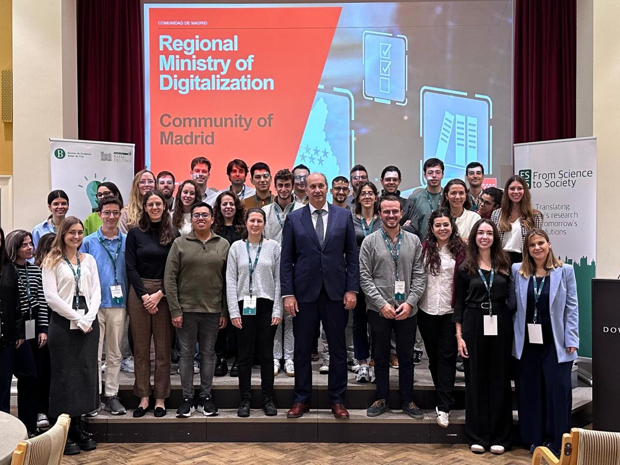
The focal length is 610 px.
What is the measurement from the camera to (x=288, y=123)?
719 cm

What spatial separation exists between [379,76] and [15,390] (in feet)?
16.6

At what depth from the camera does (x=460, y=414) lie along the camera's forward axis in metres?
4.58

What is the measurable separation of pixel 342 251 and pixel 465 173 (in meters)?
3.09

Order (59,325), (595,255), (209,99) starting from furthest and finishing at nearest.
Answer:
(209,99), (595,255), (59,325)

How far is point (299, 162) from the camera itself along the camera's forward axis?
7.14 m

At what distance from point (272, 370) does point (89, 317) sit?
138 centimetres

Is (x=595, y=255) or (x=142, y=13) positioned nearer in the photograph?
(x=595, y=255)

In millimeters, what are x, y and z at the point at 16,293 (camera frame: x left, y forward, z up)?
(1949, 4045, -407)

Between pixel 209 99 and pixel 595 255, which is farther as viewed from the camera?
pixel 209 99

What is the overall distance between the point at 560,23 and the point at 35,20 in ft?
19.1

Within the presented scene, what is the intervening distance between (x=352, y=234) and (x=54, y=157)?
125 inches

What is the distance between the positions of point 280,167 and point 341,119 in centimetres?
91

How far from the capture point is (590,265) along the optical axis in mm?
5611

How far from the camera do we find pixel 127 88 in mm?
7180

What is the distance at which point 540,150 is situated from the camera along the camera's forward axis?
232 inches

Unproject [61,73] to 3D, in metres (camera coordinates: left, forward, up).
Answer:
(2.61, 6.42, 1.68)

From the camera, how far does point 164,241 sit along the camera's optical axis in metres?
4.55

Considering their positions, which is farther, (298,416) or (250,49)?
(250,49)

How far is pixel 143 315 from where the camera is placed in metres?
4.52

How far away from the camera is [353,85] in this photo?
7.19 metres

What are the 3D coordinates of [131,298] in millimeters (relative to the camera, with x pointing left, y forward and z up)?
(1323, 4528, -487)

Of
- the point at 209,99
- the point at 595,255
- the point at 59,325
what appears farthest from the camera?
the point at 209,99
